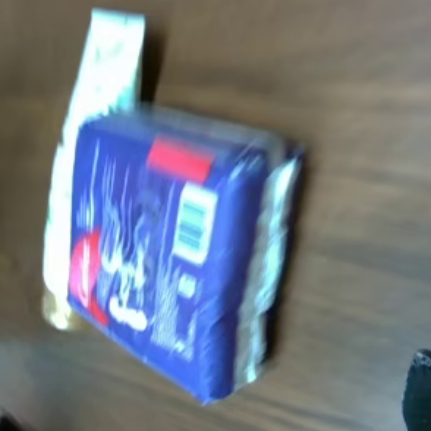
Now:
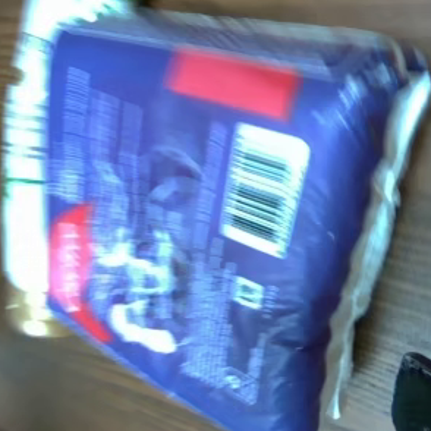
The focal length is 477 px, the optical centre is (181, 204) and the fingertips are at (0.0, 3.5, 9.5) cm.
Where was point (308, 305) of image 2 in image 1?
[219, 293]
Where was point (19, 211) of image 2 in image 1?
[54, 234]
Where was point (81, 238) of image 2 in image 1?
[92, 253]
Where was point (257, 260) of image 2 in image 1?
[191, 266]
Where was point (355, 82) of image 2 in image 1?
[242, 165]
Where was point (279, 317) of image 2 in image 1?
[203, 301]
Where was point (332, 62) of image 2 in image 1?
[235, 151]
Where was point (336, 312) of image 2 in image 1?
[243, 304]
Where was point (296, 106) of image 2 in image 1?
[213, 176]
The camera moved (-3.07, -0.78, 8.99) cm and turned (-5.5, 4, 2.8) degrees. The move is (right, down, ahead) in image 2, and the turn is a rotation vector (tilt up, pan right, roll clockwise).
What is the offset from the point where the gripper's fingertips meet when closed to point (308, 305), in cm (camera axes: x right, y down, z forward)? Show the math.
Same point in image 1: (219, 293)
Lens distortion: small
Without the rotation = (219, 293) rotated by (5.5, -4, -2.8) degrees = (188, 245)
Disparity in x = 188 - 308 = -120 px
Pixels from centre = 188 - 181 = 7 px
Depth = (focal length * move right - pixels from centre * move ahead) / disparity = (477 * (-3.07) - 7 * 8.99) / (-120) = (-1464.39 - 62.93) / (-120) = -1527.32 / (-120) = 12.7 cm
Right of the camera = (x - centre x) * depth / focal length = (308 - 181) * 12.7 / 477 = 3.4 cm
Down from the camera = (y - centre y) * depth / focal length = (305 - 204) * 12.7 / 477 = 2.7 cm
Offset = (right, down, depth) - fingertips = (3.4, 2.7, 12.7) - (0.0, 3.5, 9.5) = (3.4, -0.8, 3.2) cm
Would the fingertips close on that exact spot? no
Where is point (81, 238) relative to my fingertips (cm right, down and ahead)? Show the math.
Same point in image 1: (92, 253)
Lens distortion: small
Without the rotation = (92, 253) rotated by (5.5, -4, -2.8) degrees = (59, 213)
Disparity in y = 213 - 238 = -25 px
Pixels from centre = 213 - 204 = 9 px
Depth = (focal length * move down - pixels from centre * move ahead) / disparity = (477 * (-0.78) - 9 * 8.99) / (-25) = (-372.06 - 80.91) / (-25) = -452.97 / (-25) = 18.1 cm
Right of the camera = (x - centre x) * depth / focal length = (81 - 181) * 18.1 / 477 = -3.8 cm
Down from the camera = (y - centre y) * depth / focal length = (238 - 204) * 18.1 / 477 = 1.3 cm
Offset = (right, down, depth) - fingertips = (-3.8, 1.3, 18.1) - (0.0, 3.5, 9.5) = (-3.8, -2.2, 8.6) cm
Would the fingertips close on that exact spot? no
